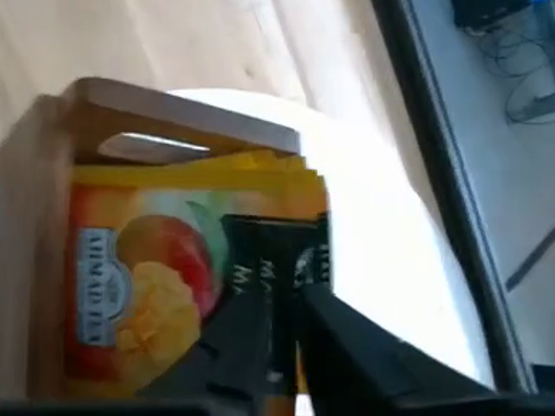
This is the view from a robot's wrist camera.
Gripper direction (vertical, image) to get closer to the brown wooden tray seen at (32, 178): up.
To place the brown wooden tray seen at (32, 178) at the black tea sachet seen at (279, 247), the robot would have to move it horizontally to the right in the image.
For the brown wooden tray seen at (32, 178) versus the black tea sachet seen at (279, 247) in the camera frame, the vertical direction is up.
